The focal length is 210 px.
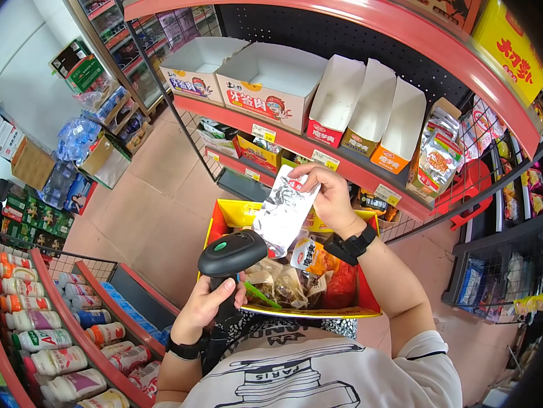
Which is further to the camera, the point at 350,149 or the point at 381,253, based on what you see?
the point at 350,149

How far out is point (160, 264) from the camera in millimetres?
1054

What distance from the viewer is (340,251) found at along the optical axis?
0.347 m

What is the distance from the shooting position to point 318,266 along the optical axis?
0.455 meters

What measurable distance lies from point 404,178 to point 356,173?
115 mm

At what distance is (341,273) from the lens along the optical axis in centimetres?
43.2

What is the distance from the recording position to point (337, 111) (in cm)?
44.8

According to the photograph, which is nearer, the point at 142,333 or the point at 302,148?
the point at 302,148

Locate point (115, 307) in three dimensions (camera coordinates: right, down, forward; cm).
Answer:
(-58.6, 40.3, 55.7)

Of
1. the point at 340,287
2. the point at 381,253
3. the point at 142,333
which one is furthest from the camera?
the point at 142,333

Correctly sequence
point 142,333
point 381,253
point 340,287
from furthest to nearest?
point 142,333
point 340,287
point 381,253

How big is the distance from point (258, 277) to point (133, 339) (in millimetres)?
585

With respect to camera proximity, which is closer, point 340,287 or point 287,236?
point 287,236

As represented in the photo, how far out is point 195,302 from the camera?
25.4 cm

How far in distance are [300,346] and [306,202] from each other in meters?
0.221

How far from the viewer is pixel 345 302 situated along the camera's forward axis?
1.341 ft

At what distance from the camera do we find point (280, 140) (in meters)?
0.454

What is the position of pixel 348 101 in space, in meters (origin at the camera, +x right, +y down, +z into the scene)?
(0.199, -0.255, 0.453)

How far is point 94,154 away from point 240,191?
39.20 inches

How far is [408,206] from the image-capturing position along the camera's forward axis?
15.39 inches

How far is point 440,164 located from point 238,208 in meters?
0.451

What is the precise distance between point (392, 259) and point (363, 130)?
0.965 ft

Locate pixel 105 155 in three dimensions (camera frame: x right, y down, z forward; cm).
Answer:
(-108.1, -32.2, 101.4)
